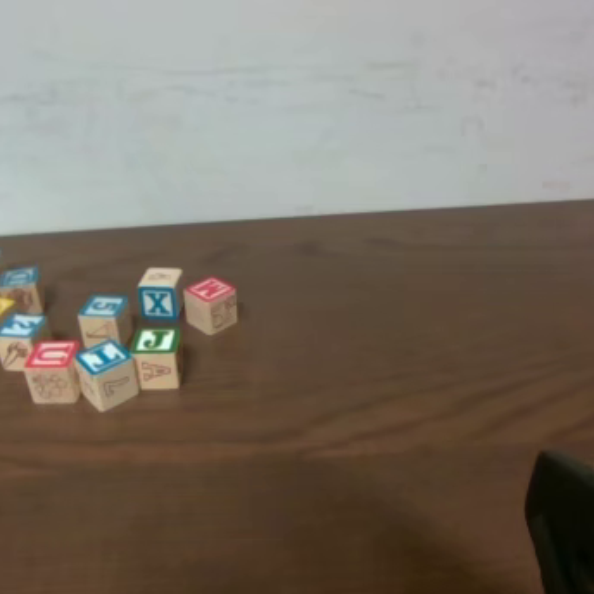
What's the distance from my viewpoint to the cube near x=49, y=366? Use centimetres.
~35.9 centimetres

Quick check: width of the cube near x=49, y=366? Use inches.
~1.3 inches

